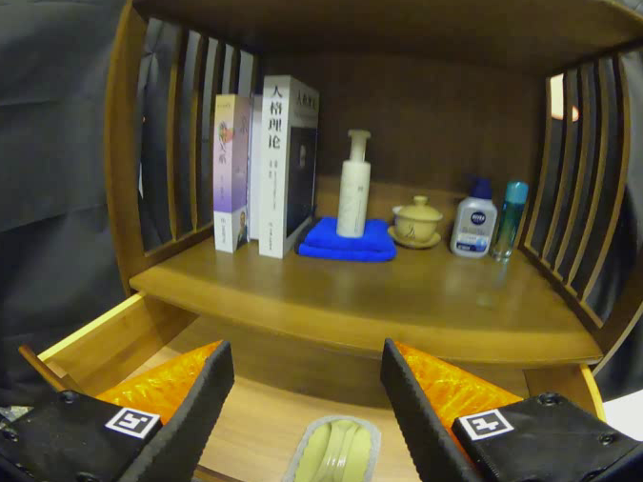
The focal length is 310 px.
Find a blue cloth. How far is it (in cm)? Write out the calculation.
Position in the image: (370, 248)
Endpoints: (305, 237), (392, 241)
Apparent span = √((392 - 305)² + (241 - 237)²) = 87 px
Real span ≈ 12.0 cm
Depth = focal length × real span / apparent span = 310 × 12.0 / 87 = 42.8 cm
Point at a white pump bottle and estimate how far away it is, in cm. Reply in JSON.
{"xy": [357, 170], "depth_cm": 44.7}
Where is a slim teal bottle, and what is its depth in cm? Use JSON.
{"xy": [518, 190], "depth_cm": 39.1}
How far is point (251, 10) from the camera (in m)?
0.291
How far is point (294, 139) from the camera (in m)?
0.393
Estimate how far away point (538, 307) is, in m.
0.284
